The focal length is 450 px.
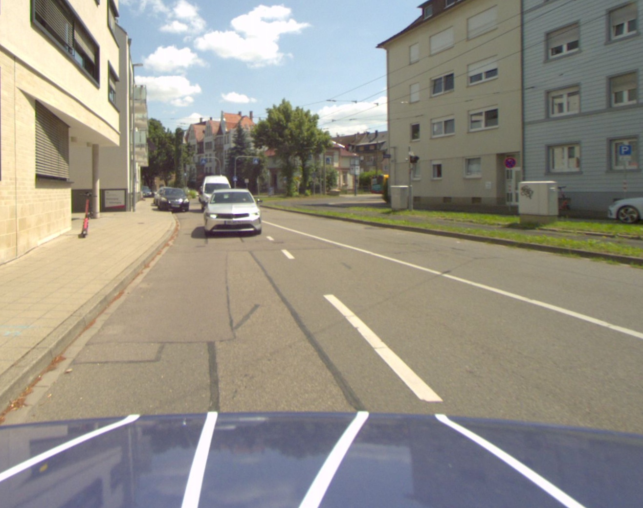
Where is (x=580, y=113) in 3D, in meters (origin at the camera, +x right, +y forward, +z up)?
(12.46, 25.52, 7.26)

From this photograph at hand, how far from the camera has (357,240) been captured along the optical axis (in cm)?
1407

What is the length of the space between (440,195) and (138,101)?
22.1 metres

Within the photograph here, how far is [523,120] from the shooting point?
28.0 m

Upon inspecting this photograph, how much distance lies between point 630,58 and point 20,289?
2647 centimetres

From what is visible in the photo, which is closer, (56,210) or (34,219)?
(34,219)

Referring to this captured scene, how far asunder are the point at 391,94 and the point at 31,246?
34438mm

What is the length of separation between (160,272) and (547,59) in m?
25.5

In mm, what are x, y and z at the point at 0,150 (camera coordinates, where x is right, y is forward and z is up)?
(-5756, 6756, 1783)

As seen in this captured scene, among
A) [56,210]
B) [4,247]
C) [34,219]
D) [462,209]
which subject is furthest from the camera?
[462,209]

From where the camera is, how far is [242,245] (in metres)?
12.8

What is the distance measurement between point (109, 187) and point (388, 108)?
80.2 ft

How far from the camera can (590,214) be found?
25.3m

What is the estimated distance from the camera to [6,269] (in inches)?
284

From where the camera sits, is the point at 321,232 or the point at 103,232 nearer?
the point at 103,232

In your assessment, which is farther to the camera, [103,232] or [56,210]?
[103,232]

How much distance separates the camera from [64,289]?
6.31 metres

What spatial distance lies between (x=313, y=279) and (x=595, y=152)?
71.5ft

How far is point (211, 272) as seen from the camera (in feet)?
29.0

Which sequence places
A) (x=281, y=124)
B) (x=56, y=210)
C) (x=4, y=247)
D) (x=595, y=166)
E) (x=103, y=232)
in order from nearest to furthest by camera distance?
(x=4, y=247) < (x=56, y=210) < (x=103, y=232) < (x=595, y=166) < (x=281, y=124)

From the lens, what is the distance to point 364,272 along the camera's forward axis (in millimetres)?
8984

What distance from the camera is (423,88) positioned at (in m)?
34.7

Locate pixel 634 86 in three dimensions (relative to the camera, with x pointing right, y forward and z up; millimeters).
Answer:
(13552, 23246, 7757)
